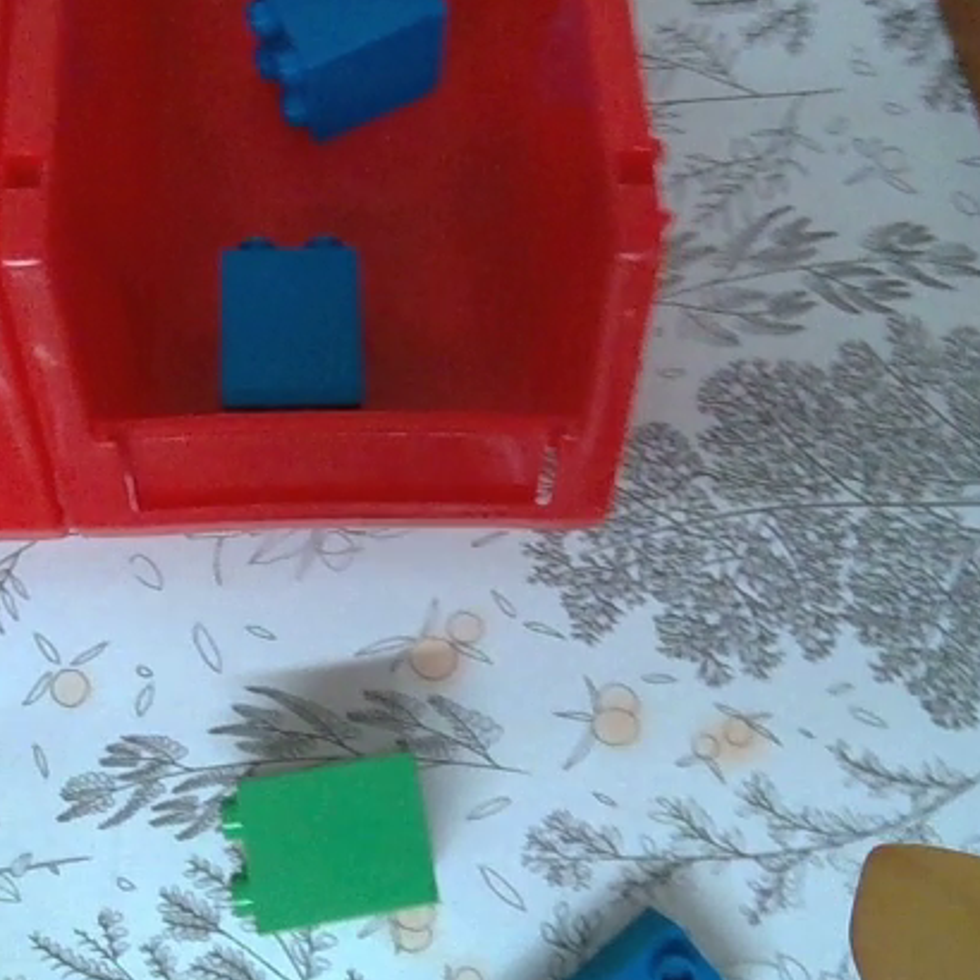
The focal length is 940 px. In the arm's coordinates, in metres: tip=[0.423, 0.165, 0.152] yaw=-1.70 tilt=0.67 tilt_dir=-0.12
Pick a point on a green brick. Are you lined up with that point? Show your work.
Green brick: pixel (335, 835)
Spot straight below the gripper: (390, 831)
Gap right in the image ~ -0.011 m
Gap up in the image ~ -0.001 m
Image right, in the arm's axes = (cos(yaw), sin(yaw)) = (cos(-1.70), sin(-1.70)) = (-0.129, -0.992)
Image up, in the arm's axes = (-sin(yaw), cos(yaw)) = (0.992, -0.129)
Move = gap right * image right + gap up * image up = -0.011 * (-0.129, -0.992) + (-0.001) * (0.992, -0.129) = (0.000, 0.011) m
New position = tip + move = (0.423, 0.165) + (0.000, 0.011) = (0.423, 0.176) m
Length of the move = sqrt(0.000**2 + 0.011**2) = 0.011 m
Lined up (within 0.02 m)? 0.011 < 0.02, so yes
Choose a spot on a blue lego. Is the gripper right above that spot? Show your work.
Blue lego: pixel (292, 345)
Spot straight below the gripper: (390, 831)
Gap right in the image ~ -0.020 m
Gap up in the image ~ 0.105 m
Image right, in the arm's axes = (cos(yaw), sin(yaw)) = (cos(-1.70), sin(-1.70)) = (-0.129, -0.992)
Image up, in the arm's axes = (-sin(yaw), cos(yaw)) = (0.992, -0.129)
Move = gap right * image right + gap up * image up = -0.020 * (-0.129, -0.992) + 0.105 * (0.992, -0.129) = (0.107, 0.006) m
New position = tip + move = (0.423, 0.165) + (0.107, 0.006) = (0.530, 0.171) m
Length of the move = sqrt(0.107**2 + 0.006**2) = 0.107 m
Lined up (within 0.02 m)? 0.107 >= 0.02, so no
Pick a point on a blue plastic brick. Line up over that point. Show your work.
Blue plastic brick: pixel (352, 44)
Spot straight below the gripper: (390, 831)
Gap right in the image ~ -0.006 m
Gap up in the image ~ 0.183 m
Image right, in the arm's axes = (cos(yaw), sin(yaw)) = (cos(-1.70), sin(-1.70)) = (-0.129, -0.992)
Image up, in the arm's axes = (-sin(yaw), cos(yaw)) = (0.992, -0.129)
Move = gap right * image right + gap up * image up = -0.006 * (-0.129, -0.992) + 0.183 * (0.992, -0.129) = (0.182, -0.018) m
New position = tip + move = (0.423, 0.165) + (0.182, -0.018) = (0.605, 0.147) m
Length of the move = sqrt(0.182**2 + (-0.018)**2) = 0.183 m
Already lined up (within 0.02 m)? 0.183 >= 0.02, so no
